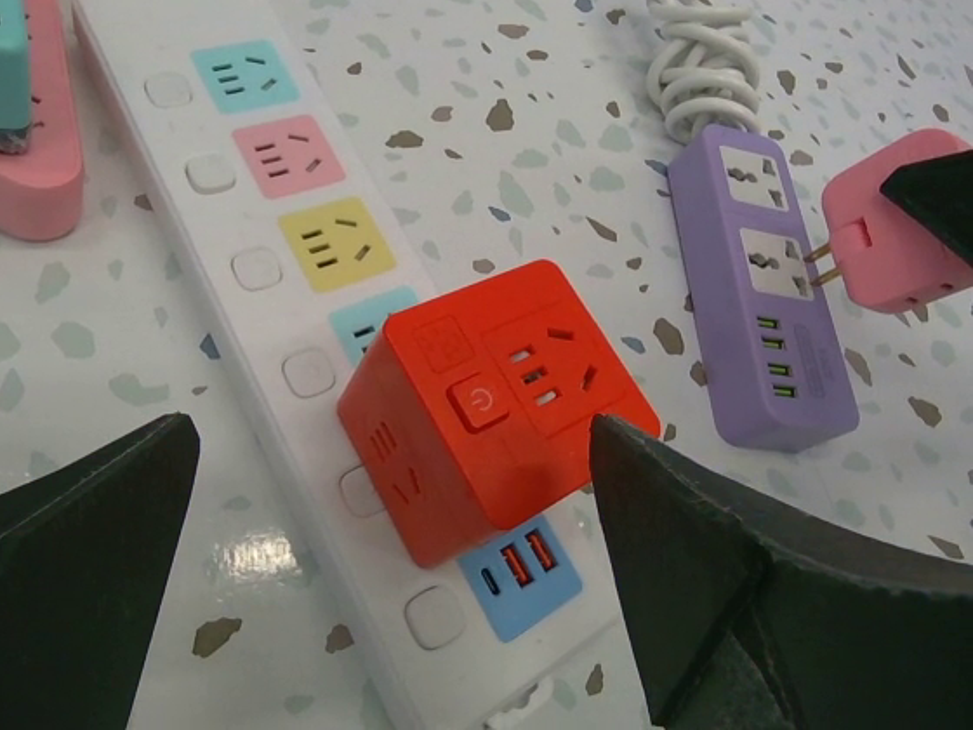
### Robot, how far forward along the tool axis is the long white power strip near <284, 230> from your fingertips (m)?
Looks like 0.104 m.

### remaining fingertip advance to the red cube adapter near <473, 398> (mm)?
13 mm or so.

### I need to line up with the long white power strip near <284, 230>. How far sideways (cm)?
Probably 4.2 cm left.

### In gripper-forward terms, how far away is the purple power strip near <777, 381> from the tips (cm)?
Around 8.3 cm forward.

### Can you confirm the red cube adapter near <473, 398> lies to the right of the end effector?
Yes

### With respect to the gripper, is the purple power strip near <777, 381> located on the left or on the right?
For the purple power strip near <777, 381>, it's right.

